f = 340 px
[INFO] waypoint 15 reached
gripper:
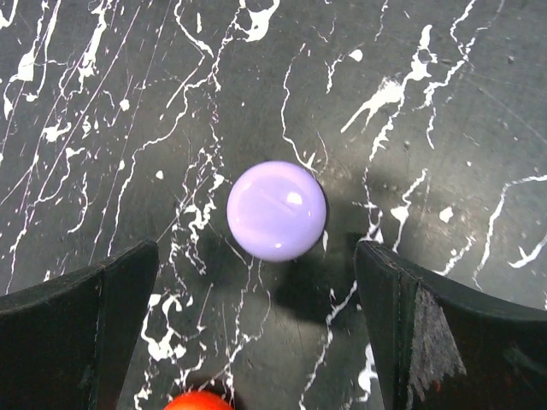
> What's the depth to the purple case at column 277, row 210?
Roughly 0.159 metres.
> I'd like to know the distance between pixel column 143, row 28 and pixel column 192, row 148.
Roughly 0.079 metres.
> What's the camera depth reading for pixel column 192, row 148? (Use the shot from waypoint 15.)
I'd estimate 0.191 metres.
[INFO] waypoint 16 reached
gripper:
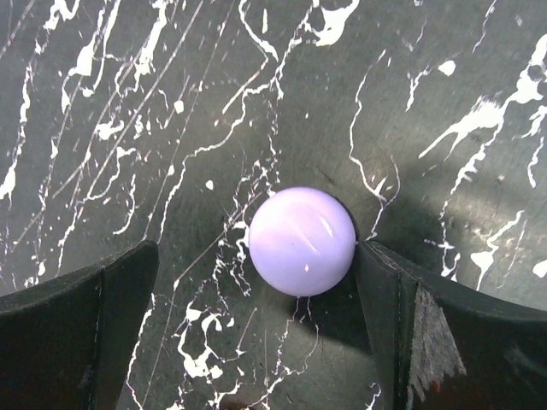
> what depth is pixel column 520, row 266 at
Somewhere near 0.135 metres.
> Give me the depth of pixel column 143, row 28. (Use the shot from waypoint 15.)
0.197 metres, roughly.
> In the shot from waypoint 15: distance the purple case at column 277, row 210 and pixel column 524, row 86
Roughly 0.126 metres in a straight line.
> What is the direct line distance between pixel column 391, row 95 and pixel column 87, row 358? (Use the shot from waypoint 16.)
They're about 0.150 metres apart.
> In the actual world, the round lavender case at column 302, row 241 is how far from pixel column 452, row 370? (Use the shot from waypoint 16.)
About 0.079 metres, straight-line.
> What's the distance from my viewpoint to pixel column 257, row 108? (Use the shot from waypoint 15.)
That's 0.181 metres.
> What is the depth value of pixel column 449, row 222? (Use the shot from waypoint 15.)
Pixel column 449, row 222 sits about 0.160 metres away.
